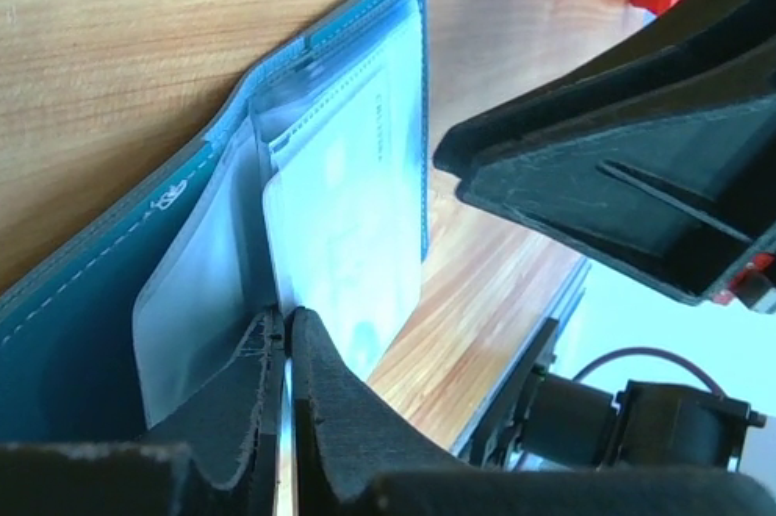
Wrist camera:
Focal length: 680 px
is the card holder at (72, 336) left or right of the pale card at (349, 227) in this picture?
left
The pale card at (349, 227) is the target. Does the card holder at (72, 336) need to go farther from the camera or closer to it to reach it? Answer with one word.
farther
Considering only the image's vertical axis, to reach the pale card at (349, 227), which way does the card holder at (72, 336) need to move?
up
